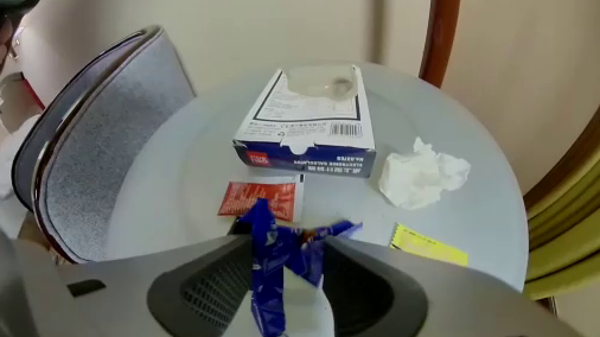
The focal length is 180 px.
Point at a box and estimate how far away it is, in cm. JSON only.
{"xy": [293, 132], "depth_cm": 15.5}
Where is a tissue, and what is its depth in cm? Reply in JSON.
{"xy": [414, 179], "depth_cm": 13.1}
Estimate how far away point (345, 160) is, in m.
0.14
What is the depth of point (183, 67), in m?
0.59
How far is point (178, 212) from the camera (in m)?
0.16
